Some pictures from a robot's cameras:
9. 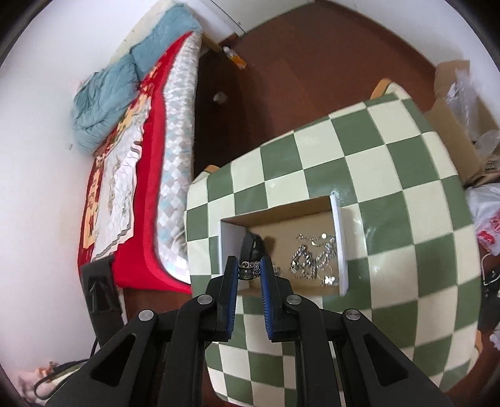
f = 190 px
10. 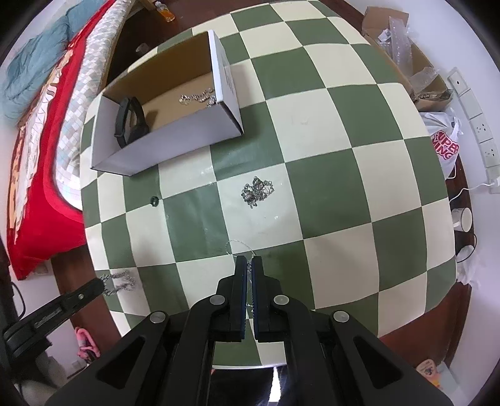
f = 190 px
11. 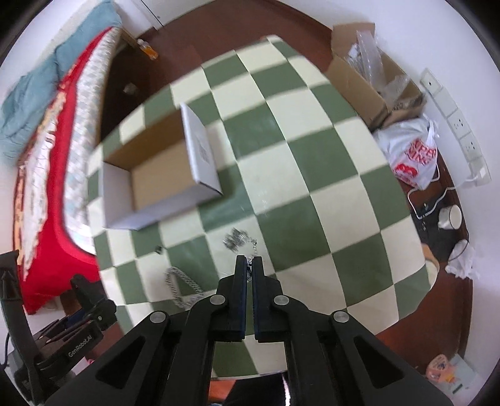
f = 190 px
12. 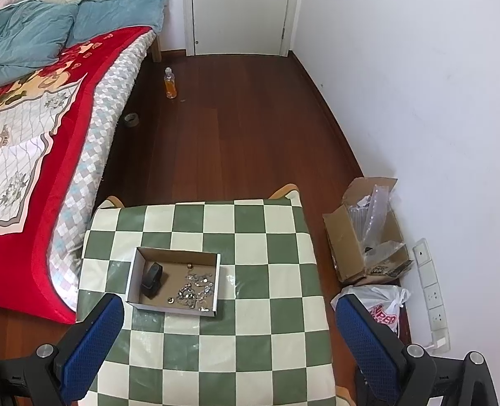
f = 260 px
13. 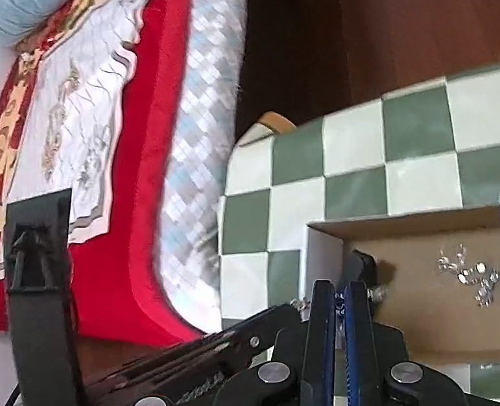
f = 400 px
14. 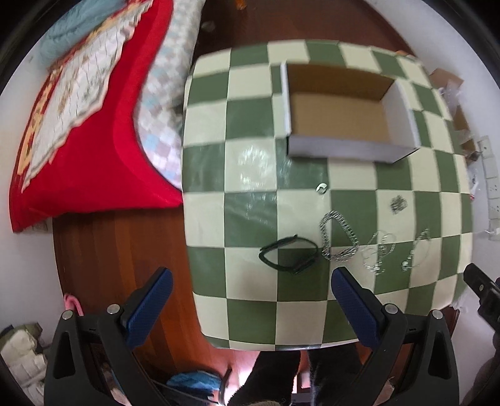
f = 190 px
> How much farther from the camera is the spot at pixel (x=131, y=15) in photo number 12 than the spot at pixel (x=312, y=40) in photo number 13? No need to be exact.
19 centimetres
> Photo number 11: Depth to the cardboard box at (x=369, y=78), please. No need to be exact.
52 centimetres
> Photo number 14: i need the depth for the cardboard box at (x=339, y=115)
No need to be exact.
25 centimetres
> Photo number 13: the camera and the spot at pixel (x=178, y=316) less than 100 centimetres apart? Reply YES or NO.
YES
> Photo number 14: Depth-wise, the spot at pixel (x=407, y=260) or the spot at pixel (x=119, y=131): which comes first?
The spot at pixel (x=407, y=260)
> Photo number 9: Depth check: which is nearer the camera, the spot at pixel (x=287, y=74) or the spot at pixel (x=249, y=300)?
The spot at pixel (x=249, y=300)
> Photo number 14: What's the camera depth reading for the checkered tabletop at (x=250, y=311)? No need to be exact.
26 centimetres
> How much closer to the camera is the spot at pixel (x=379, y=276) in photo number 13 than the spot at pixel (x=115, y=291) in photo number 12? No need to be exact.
12 centimetres
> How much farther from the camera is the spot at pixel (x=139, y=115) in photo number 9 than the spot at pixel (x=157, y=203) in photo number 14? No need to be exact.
34 centimetres
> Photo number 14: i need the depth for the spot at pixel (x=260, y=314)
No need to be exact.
26 centimetres
